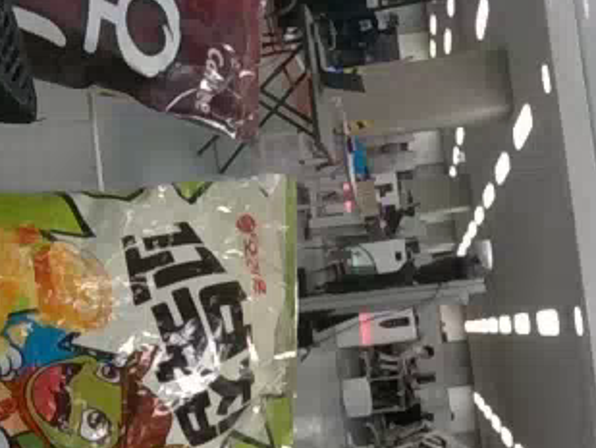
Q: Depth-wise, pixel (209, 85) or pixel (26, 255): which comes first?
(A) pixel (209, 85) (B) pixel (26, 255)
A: B
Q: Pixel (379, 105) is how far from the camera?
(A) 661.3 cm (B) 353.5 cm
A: A
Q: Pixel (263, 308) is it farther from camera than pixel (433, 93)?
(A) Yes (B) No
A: B
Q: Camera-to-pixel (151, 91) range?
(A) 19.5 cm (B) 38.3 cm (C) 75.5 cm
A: B
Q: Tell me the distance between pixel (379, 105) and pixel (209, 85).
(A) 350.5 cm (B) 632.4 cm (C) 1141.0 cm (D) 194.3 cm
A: B
